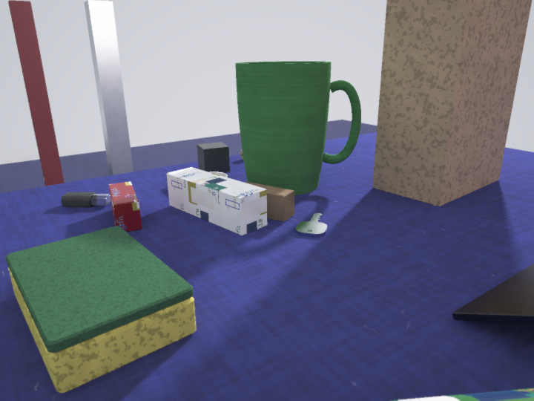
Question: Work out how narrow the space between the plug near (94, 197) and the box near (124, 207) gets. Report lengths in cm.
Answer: around 0.9 centimeters

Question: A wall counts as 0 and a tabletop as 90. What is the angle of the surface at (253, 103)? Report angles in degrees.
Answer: around 2°

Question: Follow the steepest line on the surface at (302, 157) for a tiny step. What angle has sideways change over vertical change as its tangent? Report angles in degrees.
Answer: around 5°

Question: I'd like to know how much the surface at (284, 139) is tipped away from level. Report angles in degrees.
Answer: around 86°

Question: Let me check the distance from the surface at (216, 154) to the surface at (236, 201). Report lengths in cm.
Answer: around 18.8 centimeters

